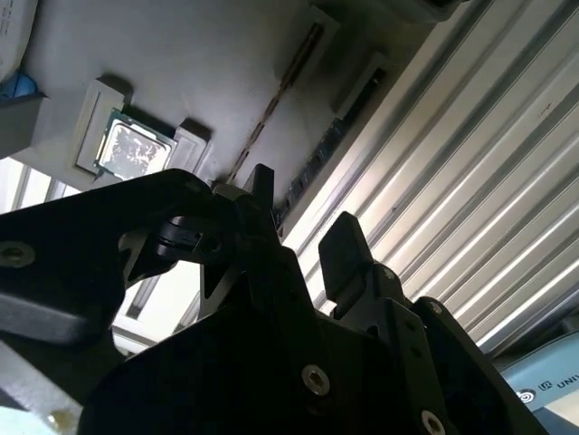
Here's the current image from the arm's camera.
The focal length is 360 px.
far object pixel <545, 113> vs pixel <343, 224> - pixel <545, 113>
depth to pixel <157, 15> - 17.5 cm
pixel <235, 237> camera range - 10.2 cm
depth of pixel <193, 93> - 19.2 cm
